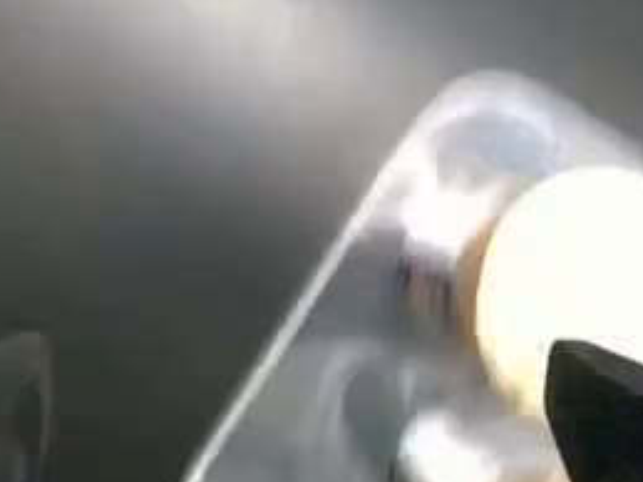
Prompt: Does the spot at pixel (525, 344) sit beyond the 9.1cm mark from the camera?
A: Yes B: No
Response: A: Yes

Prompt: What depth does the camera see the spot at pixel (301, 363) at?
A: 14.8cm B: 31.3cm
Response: B: 31.3cm

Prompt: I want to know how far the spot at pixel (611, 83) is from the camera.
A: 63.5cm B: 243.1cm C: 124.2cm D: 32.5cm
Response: D: 32.5cm

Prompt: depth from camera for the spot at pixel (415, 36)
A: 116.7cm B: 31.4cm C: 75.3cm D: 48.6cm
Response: B: 31.4cm

